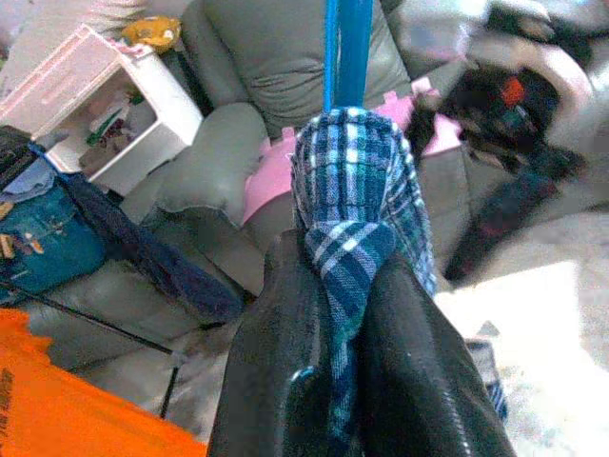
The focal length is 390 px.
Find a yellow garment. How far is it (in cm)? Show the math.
Position in the image: (159, 32)
Endpoints: (122, 34), (179, 34)
Apparent size = 179 - 122 = 57 px
Real size ~ 18.1 cm
Distance from the camera = focal length * real size / apparent size = 390 * 18.1 / 57 = 123.8 cm
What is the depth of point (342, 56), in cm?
11.0
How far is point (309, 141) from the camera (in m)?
0.08
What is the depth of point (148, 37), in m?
1.25
